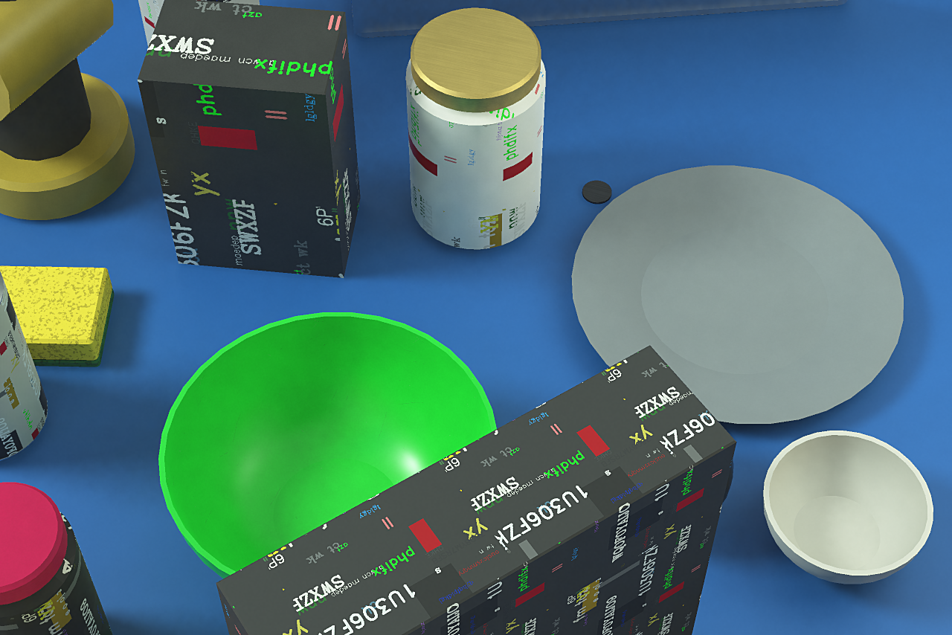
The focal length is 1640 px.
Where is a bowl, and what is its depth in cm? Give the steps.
Pixel: (309, 429)
Edges: (164, 494), (440, 343)
Apparent span = sqrt((440 - 164)^2 + (494 - 343)^2) = 315 px
Real span: about 17.1 cm
Depth = focal length * real span / apparent span = 1640 * 17.1 / 315 = 89.0 cm
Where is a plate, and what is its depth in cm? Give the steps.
Pixel: (741, 290)
Edges: (595, 218), (886, 363)
Apparent span = sqrt((886 - 595)^2 + (363 - 218)^2) = 325 px
Real span: about 20.1 cm
Depth = focal length * real span / apparent span = 1640 * 20.1 / 325 = 101.4 cm
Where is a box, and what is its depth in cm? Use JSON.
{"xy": [253, 134], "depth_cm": 92.9}
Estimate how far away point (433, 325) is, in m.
1.002
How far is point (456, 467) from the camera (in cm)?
61.5
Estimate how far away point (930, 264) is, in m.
1.032
